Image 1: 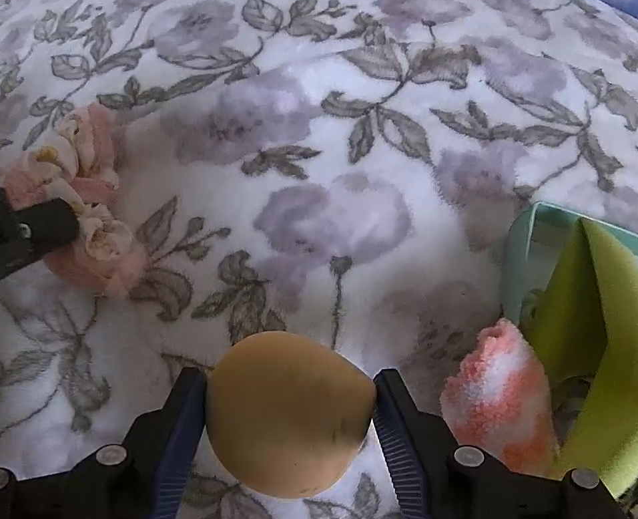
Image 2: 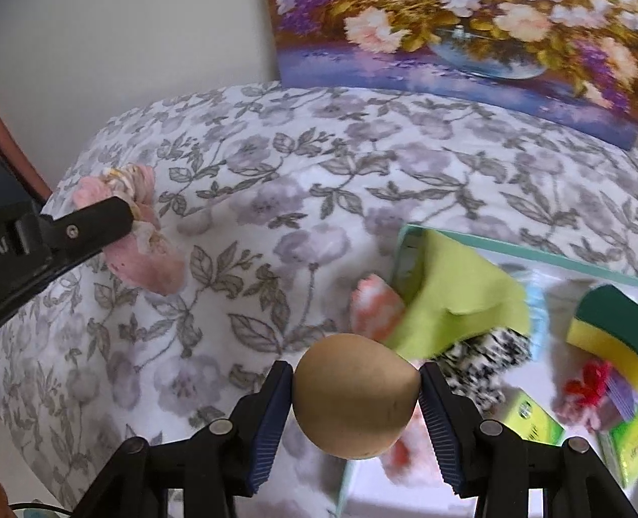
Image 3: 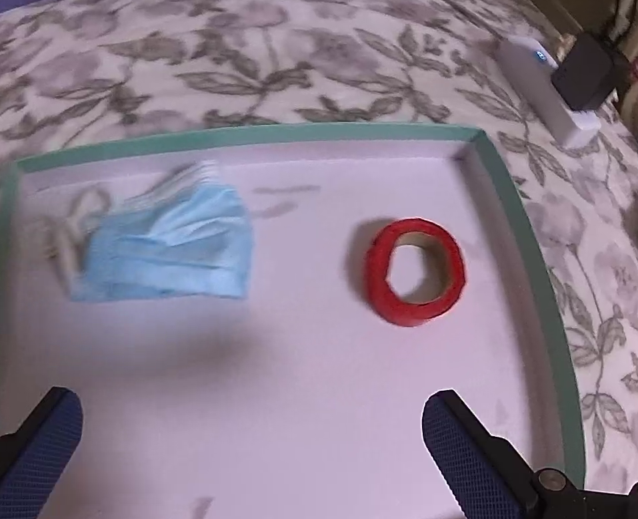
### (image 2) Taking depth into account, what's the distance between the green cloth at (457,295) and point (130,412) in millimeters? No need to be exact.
299

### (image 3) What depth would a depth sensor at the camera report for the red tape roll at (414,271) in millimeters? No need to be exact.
221

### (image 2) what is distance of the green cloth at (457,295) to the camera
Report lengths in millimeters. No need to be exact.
180

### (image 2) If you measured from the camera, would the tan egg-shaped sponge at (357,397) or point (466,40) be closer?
tan egg-shaped sponge at (357,397)

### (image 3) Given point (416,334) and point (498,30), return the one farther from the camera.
point (498,30)

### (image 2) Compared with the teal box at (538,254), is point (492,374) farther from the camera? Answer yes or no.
no

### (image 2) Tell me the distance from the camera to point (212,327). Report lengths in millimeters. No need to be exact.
258

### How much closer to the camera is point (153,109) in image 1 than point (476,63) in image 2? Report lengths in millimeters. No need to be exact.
108

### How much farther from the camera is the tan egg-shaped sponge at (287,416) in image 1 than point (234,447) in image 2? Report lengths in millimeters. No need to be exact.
31

